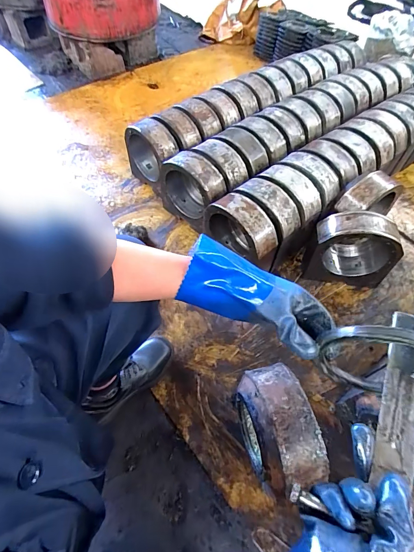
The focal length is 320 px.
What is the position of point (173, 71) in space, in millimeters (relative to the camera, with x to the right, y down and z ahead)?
(-173, -1050, 1613)

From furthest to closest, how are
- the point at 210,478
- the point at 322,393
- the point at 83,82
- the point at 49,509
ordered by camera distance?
1. the point at 83,82
2. the point at 322,393
3. the point at 210,478
4. the point at 49,509

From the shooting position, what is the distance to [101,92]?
150.4cm

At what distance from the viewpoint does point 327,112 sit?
45.67 inches

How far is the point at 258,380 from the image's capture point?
64.0 cm

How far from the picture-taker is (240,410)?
72.9 centimetres

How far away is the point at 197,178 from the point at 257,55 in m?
1.310

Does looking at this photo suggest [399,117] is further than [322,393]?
Yes

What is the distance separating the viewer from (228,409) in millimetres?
806

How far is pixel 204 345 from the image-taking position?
0.901 meters

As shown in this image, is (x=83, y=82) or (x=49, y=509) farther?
(x=83, y=82)

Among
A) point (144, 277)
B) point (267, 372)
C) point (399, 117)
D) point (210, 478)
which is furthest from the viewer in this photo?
point (399, 117)

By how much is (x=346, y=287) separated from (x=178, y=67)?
4.702 feet

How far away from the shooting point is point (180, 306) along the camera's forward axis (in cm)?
95.8

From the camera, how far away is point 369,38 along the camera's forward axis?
1.683 m

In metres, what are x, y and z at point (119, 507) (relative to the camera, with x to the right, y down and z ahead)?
(-0.187, 0.495, 0.703)

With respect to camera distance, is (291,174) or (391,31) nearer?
(291,174)

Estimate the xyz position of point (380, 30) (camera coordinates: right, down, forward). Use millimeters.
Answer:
(915, -1291, 1663)

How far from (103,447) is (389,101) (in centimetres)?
140.4

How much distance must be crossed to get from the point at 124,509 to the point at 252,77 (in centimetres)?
142.9

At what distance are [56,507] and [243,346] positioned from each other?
0.635m

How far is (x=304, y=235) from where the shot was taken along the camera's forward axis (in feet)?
3.492

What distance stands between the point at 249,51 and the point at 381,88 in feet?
3.115
